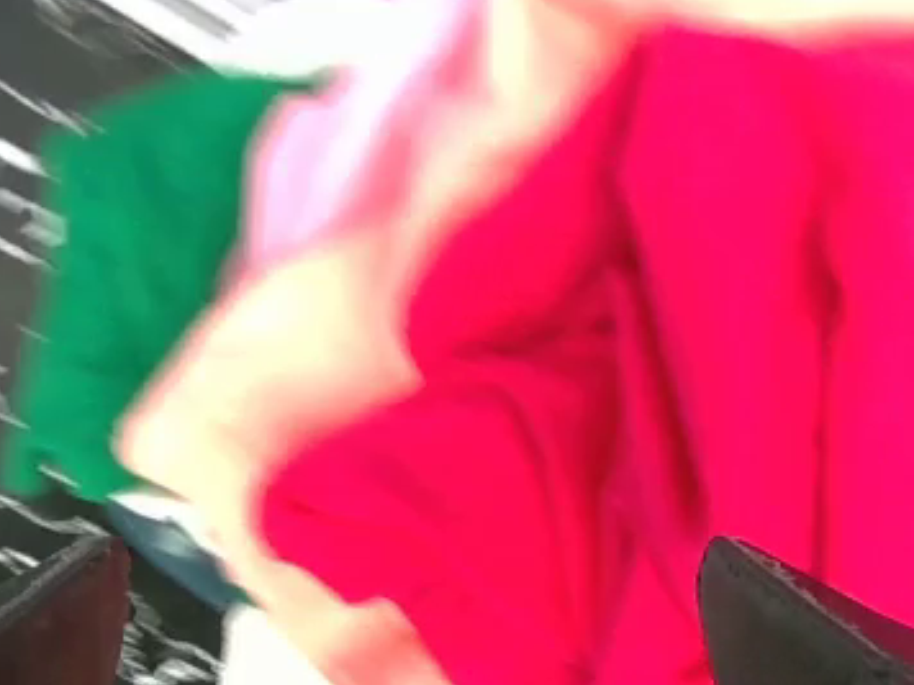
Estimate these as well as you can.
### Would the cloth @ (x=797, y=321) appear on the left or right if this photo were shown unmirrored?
right

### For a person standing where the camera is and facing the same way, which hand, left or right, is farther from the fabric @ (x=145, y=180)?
right

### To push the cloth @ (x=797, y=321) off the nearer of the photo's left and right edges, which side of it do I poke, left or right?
left

